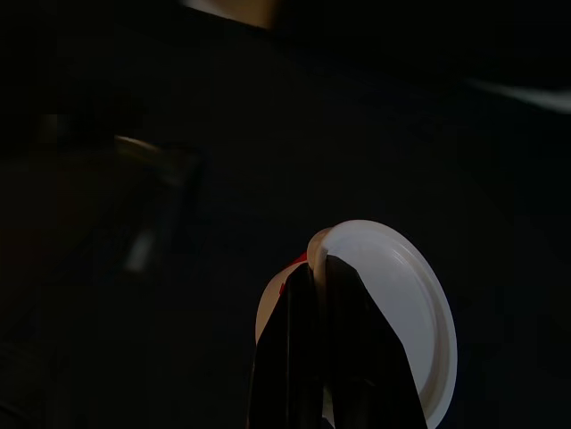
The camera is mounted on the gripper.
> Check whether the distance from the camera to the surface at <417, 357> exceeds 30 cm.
No
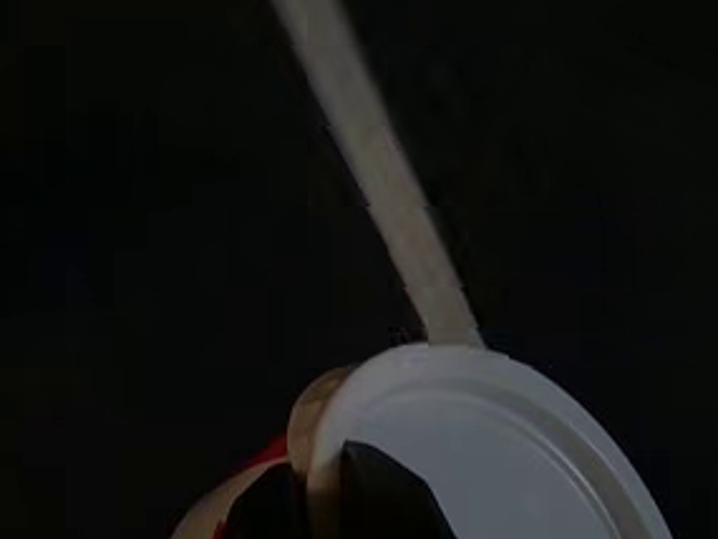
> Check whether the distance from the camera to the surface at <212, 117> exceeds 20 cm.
Yes
